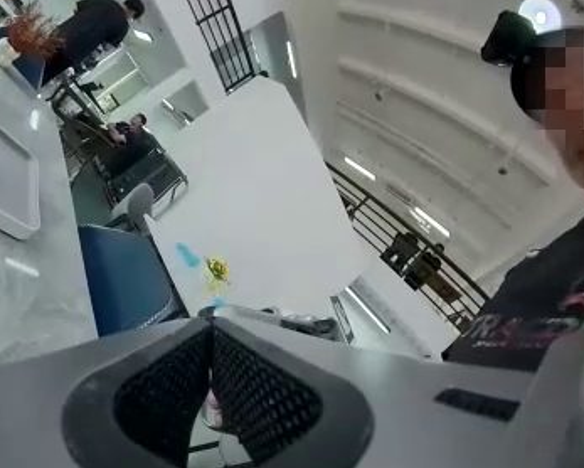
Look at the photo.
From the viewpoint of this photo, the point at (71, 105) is 191 cm away.
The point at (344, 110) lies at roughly 600 cm from the camera.
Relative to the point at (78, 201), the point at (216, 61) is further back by 192 cm.
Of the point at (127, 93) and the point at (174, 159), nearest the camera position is the point at (174, 159).
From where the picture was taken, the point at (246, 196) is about 319 cm away.
